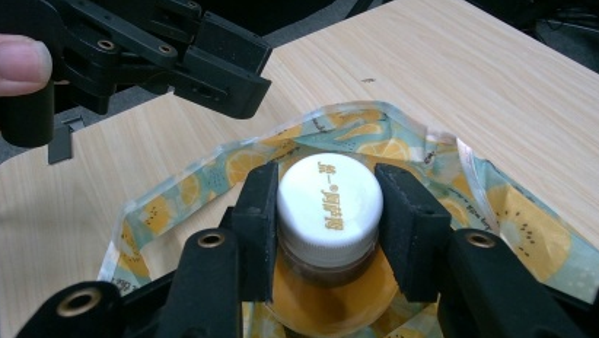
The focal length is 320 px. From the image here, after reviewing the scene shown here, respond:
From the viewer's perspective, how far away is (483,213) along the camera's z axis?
0.515ft

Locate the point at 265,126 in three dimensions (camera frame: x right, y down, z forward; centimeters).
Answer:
(-3.4, -4.4, 32.2)

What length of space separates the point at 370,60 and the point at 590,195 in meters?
0.248

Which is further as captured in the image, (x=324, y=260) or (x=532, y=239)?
(x=532, y=239)

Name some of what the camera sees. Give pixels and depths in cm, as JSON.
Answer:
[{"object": "white cap", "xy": [328, 201], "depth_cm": 7.2}]

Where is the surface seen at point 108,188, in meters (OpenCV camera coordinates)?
(-0.173, 0.018, 0.286)

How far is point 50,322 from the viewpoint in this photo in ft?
0.164

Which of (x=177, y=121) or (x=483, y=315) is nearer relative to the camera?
(x=483, y=315)

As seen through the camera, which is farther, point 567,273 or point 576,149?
point 576,149

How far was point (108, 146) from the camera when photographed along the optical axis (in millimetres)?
313

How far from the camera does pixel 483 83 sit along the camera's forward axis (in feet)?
1.145

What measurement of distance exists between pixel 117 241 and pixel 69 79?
11.4 centimetres

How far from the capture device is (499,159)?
0.292 m

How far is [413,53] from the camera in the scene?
0.380 meters

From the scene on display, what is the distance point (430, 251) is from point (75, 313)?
6.8cm

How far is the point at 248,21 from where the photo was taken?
1154mm

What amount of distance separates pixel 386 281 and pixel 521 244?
91mm

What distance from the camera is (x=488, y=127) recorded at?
31.4cm
